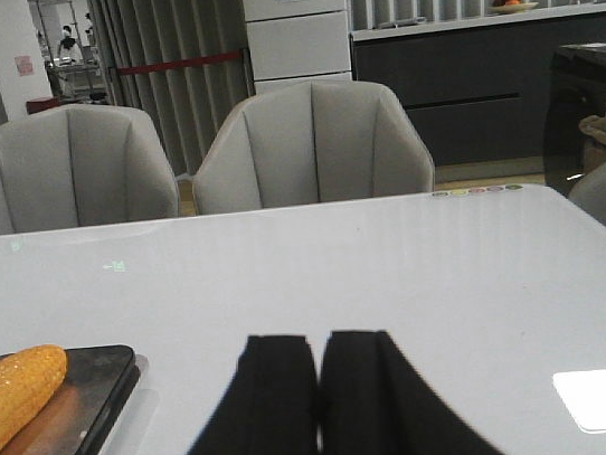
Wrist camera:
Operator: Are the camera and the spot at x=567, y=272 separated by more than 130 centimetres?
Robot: No.
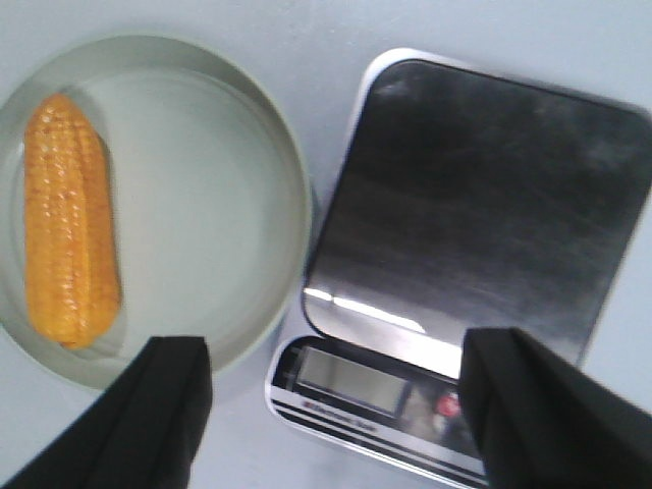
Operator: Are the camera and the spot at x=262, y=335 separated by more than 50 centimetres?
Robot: No.
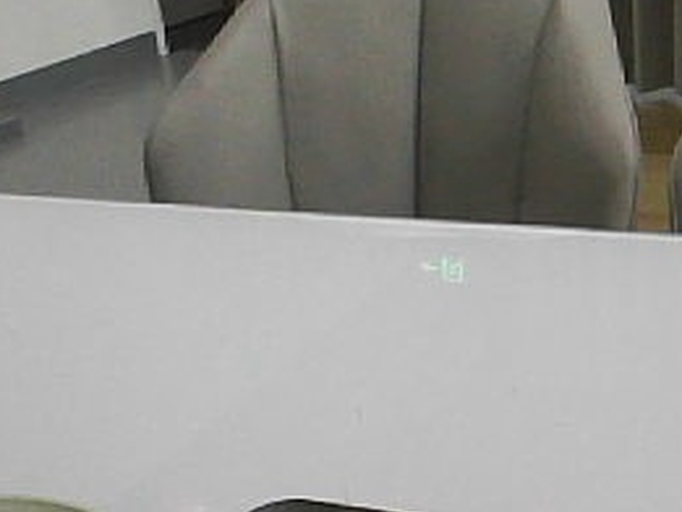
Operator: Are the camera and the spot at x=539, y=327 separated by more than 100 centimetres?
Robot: No.
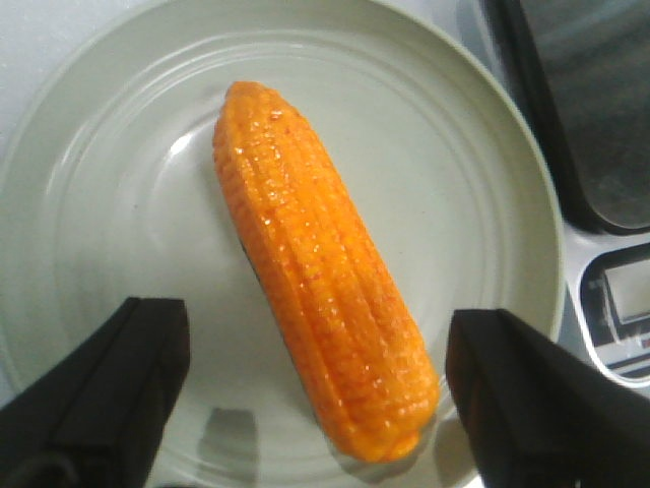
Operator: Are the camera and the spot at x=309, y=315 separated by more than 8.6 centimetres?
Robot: Yes.
